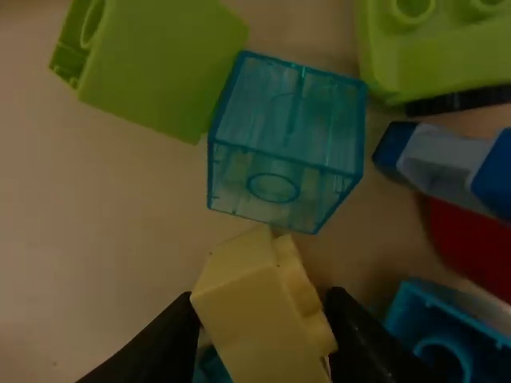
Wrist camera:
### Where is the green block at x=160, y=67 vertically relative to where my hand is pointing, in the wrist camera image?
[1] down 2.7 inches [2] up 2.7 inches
[2] up 2.7 inches

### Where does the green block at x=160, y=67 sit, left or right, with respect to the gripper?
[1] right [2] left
[2] left

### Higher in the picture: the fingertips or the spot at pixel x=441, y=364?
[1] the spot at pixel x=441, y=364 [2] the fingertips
[2] the fingertips

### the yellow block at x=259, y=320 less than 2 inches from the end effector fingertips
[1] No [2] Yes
[2] Yes

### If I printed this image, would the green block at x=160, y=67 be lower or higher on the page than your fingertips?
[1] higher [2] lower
[1] higher

